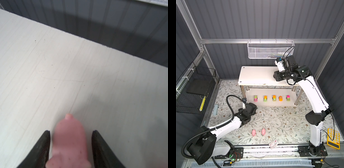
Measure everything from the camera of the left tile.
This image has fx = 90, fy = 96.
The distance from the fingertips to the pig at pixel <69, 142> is 1.9 centimeters.
